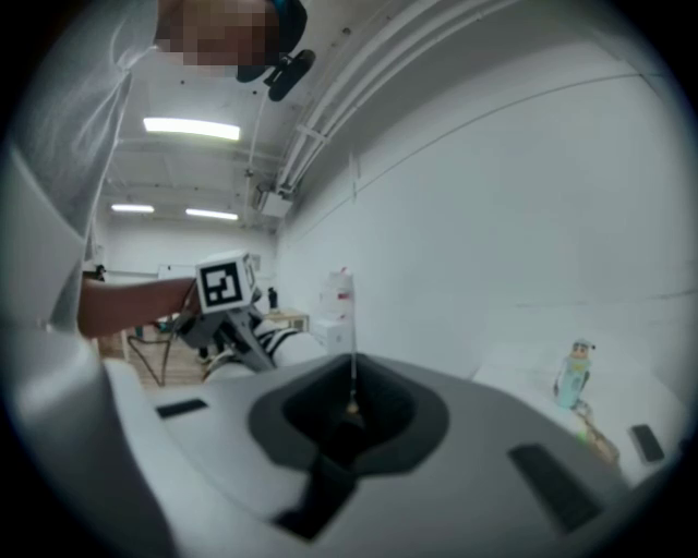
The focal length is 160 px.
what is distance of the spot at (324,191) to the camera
around 2.23 m

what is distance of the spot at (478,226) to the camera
around 0.71 m

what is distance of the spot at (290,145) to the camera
around 1.94 m

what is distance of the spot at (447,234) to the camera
around 0.85 m

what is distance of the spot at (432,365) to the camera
around 0.87 m

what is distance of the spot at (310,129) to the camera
around 1.28 m

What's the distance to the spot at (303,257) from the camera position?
around 2.74 m

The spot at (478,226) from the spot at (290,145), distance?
around 2.57 m

